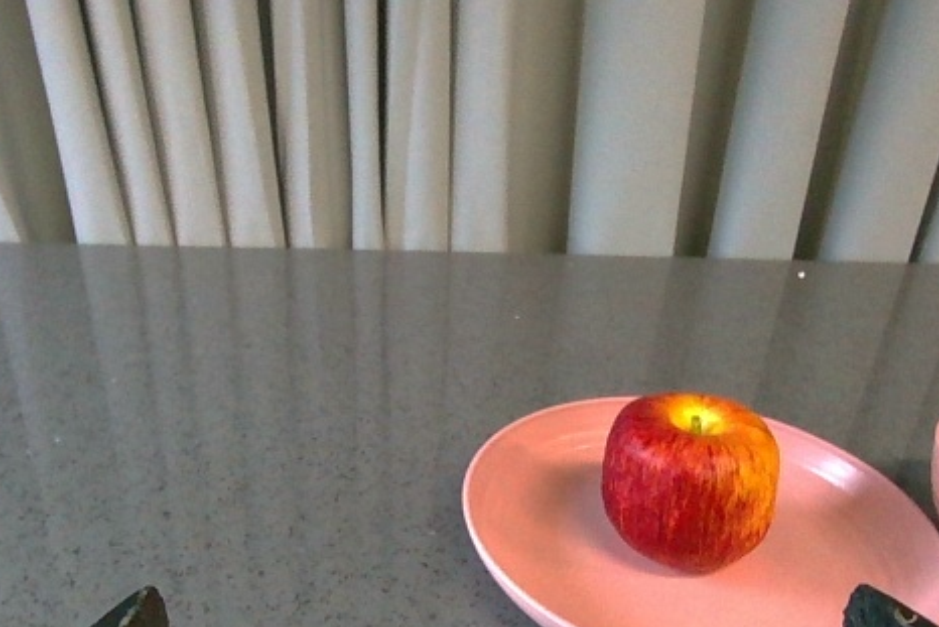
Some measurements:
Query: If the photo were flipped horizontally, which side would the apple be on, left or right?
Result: left
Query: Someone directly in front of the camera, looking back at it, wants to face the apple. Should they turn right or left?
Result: left
